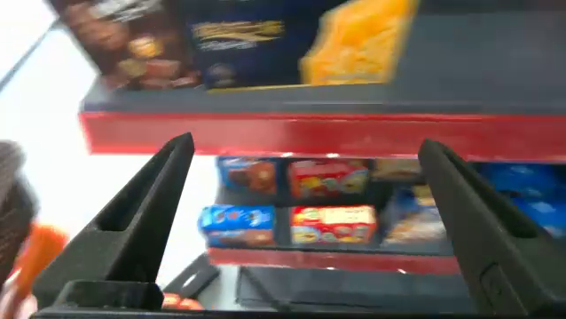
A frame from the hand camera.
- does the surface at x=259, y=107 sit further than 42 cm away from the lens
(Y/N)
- N
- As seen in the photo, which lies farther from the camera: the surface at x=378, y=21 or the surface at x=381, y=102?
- The surface at x=381, y=102
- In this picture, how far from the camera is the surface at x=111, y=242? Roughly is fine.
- 8 cm
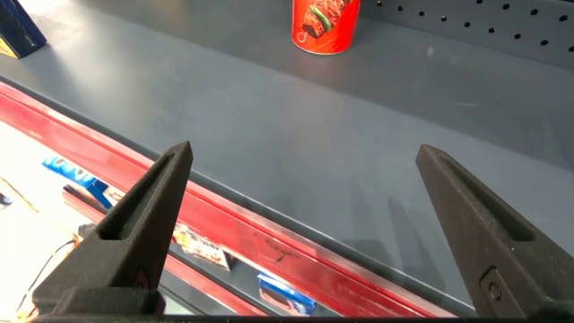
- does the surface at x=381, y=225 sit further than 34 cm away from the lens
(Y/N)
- N
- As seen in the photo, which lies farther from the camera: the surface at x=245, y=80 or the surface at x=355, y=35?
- The surface at x=355, y=35
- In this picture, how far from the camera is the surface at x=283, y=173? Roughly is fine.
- 23 cm
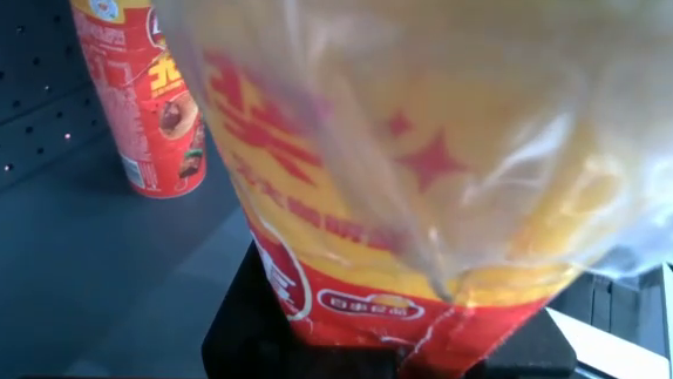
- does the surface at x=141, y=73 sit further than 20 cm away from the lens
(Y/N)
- Y
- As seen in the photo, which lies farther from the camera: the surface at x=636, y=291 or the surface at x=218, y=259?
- The surface at x=636, y=291
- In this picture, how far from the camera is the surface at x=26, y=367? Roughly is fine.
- 23 cm
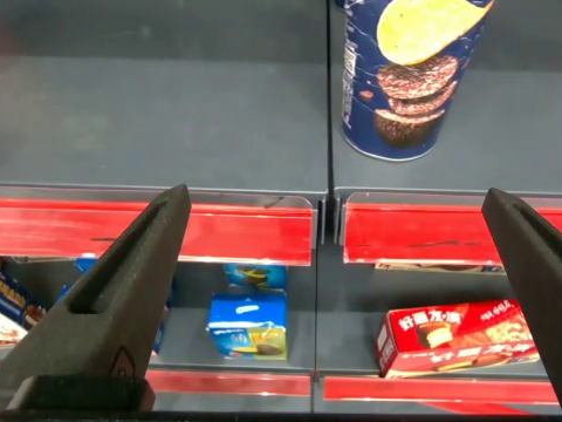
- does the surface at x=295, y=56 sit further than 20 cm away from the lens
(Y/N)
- Y
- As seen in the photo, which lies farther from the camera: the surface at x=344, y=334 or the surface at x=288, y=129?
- The surface at x=344, y=334
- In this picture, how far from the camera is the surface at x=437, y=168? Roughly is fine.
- 25 cm
